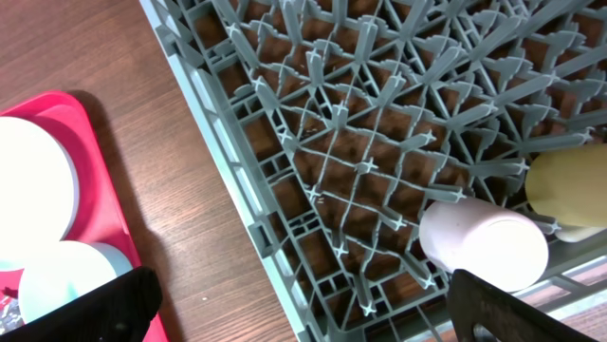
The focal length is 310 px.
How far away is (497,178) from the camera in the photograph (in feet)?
1.03

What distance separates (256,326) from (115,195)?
229mm

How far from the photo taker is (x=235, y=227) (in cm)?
35.7

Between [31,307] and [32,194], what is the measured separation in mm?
134

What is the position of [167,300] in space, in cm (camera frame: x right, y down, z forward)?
(-15.9, 15.6, 36.5)

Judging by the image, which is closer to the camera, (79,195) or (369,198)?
(369,198)

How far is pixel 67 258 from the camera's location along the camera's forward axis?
0.35 m

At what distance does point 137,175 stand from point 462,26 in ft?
1.33

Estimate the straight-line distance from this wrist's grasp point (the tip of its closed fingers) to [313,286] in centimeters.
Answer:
25.0

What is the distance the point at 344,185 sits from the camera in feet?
1.10

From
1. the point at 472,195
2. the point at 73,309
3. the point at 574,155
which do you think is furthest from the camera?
the point at 472,195

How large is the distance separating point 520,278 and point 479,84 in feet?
0.66

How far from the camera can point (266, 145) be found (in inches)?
13.62

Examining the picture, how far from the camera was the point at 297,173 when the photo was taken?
328 mm

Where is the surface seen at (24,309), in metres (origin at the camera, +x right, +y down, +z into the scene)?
(-0.300, 0.151, 0.331)

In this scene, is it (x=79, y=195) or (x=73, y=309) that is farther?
(x=79, y=195)

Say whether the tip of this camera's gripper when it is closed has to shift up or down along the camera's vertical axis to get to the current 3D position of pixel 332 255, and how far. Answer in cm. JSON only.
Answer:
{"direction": "down", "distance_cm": 5.8}

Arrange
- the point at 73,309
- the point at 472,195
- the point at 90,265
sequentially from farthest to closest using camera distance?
the point at 90,265 → the point at 472,195 → the point at 73,309

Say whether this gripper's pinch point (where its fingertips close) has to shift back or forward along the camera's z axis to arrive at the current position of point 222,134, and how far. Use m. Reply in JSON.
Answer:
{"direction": "forward", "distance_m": 0.177}

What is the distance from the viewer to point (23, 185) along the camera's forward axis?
38.2cm

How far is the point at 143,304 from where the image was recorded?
0.285 feet

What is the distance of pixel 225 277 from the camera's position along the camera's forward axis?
1.173 ft

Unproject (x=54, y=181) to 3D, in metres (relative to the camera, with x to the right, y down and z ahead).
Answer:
(-0.304, 0.015, 0.376)

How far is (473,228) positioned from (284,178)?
0.608 feet

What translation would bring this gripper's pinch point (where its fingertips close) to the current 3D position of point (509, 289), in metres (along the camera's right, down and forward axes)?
(0.146, 0.048, 0.117)

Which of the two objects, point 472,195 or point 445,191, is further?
point 472,195

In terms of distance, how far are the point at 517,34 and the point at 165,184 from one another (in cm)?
41.4
